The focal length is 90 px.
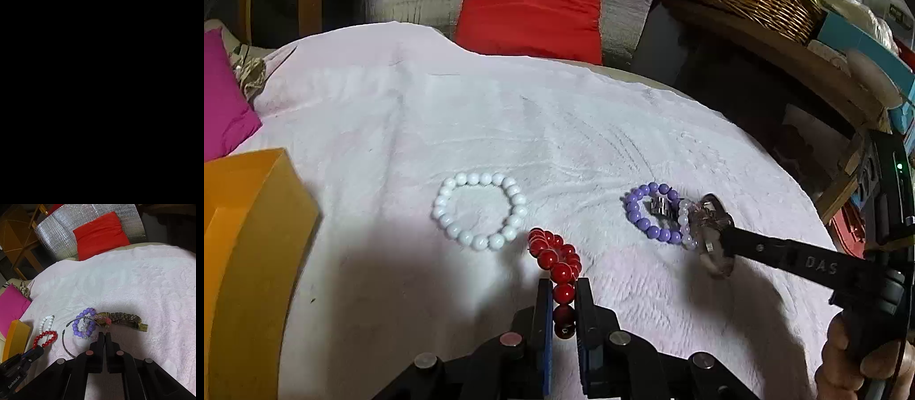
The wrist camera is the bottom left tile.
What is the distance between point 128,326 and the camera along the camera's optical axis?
0.441 feet

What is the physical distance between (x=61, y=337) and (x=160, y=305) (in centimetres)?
20.0

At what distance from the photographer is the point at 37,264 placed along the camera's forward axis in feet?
2.608

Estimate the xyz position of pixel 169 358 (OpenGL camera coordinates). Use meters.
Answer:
(0.091, -0.071, -0.076)

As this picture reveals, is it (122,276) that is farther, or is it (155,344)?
(122,276)

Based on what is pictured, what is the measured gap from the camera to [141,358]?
0.312 feet

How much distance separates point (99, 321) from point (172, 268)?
0.733ft

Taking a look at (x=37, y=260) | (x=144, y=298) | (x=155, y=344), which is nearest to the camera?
(x=155, y=344)

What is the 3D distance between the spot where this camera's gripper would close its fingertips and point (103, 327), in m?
0.023

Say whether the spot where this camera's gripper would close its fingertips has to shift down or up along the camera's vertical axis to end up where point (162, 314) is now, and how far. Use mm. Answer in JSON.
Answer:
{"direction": "up", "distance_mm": 30}

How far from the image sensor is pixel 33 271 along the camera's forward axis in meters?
0.847

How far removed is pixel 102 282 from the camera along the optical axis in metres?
0.241

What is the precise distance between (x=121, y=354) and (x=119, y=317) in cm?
8.1

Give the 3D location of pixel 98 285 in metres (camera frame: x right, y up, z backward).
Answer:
(0.002, 0.043, -0.240)

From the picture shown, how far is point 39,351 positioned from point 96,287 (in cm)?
19.8

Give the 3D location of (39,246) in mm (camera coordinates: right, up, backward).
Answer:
(-678, 663, -781)

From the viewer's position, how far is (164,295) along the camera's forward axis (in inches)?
5.45

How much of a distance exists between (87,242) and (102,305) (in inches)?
25.09

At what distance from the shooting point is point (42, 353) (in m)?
0.141

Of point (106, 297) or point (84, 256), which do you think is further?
point (84, 256)

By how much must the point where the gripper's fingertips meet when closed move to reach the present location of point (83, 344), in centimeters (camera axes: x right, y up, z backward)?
(-3.2, -2.3, -1.9)

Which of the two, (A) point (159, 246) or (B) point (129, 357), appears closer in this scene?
(B) point (129, 357)

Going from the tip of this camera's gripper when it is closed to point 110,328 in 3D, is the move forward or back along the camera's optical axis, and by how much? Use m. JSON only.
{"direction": "forward", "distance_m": 0.020}

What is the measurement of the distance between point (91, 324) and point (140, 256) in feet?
0.878

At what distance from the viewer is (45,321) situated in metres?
0.241

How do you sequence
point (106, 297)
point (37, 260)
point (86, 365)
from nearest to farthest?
point (86, 365) < point (106, 297) < point (37, 260)

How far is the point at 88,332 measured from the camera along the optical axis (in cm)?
14.6
